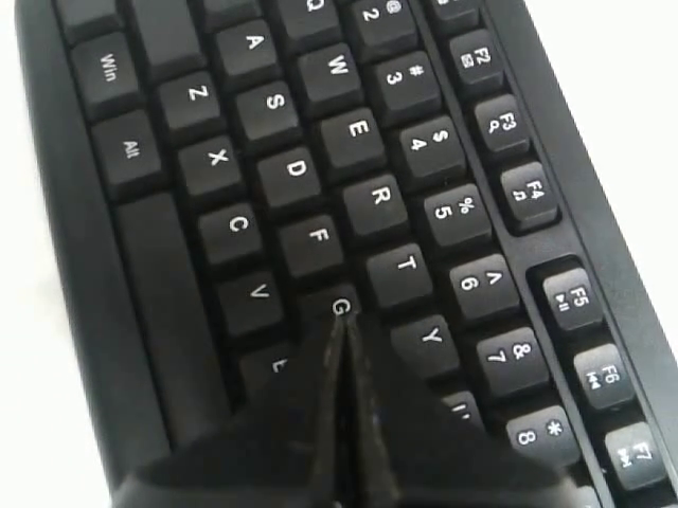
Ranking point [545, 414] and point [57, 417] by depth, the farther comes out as point [57, 417].
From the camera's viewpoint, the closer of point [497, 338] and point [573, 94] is point [497, 338].
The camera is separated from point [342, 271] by 5.2 in.
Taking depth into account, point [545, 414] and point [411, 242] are 2.0 in apart.
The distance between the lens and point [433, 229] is 5.1 in.
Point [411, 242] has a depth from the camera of 5.2 in.
